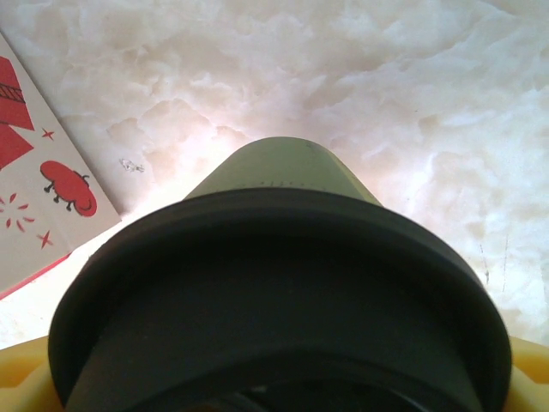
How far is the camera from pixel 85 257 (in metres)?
0.241

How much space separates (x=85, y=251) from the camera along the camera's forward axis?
0.785 ft

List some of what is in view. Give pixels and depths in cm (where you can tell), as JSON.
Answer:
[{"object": "lid", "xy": [274, 283], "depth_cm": 5.5}, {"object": "takeout coffee", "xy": [283, 172]}]

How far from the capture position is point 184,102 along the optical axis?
208 millimetres

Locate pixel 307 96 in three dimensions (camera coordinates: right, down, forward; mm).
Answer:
(20, -68, 203)

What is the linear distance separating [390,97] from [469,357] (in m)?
0.167

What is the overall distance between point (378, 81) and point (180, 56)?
11.9 cm

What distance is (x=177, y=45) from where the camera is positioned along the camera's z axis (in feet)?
0.653

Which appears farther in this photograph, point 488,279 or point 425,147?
point 488,279

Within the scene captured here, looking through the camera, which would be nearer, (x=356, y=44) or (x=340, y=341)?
(x=340, y=341)

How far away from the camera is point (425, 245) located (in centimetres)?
5.9

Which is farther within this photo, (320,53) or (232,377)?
(320,53)

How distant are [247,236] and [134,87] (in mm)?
187

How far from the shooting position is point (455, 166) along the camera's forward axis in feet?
0.688

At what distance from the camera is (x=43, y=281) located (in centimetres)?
24.9

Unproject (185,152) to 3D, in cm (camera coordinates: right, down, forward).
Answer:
(-5.7, -3.7, 21.7)

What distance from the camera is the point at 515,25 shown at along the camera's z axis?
0.611ft
